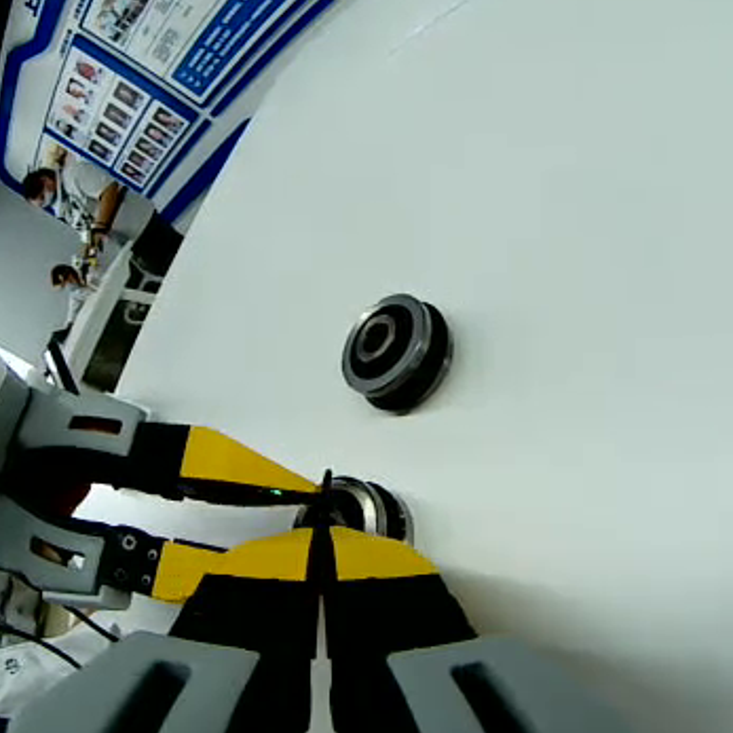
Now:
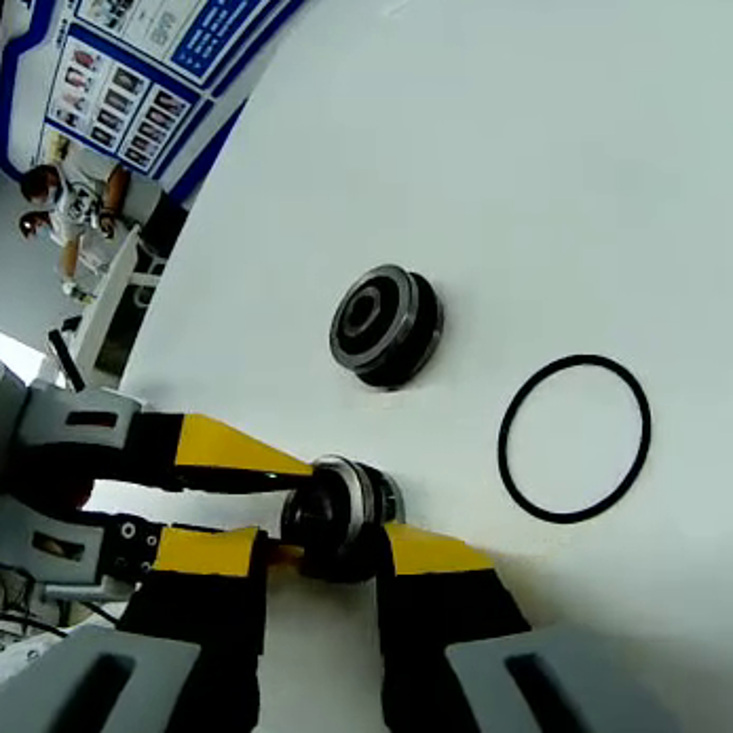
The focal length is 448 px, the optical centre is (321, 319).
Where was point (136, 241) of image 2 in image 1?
[129, 257]
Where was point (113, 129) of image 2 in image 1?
[110, 143]
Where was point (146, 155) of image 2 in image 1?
[142, 171]
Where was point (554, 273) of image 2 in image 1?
[562, 306]
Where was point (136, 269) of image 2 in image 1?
[127, 285]
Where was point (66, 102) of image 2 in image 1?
[66, 113]
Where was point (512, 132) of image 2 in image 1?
[521, 168]
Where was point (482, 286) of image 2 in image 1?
[492, 316]
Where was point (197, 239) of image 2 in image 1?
[196, 259]
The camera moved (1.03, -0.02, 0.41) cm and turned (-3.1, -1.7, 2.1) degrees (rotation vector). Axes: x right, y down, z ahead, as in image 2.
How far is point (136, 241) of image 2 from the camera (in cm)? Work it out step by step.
Same point in image 1: (129, 257)
Lens distortion: too large to triangulate
Depth by eye ≈ 203.6 cm
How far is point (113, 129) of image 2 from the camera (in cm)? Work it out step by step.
Same point in image 1: (110, 143)
Lens distortion: too large to triangulate
Depth by eye ≈ 297.4 cm
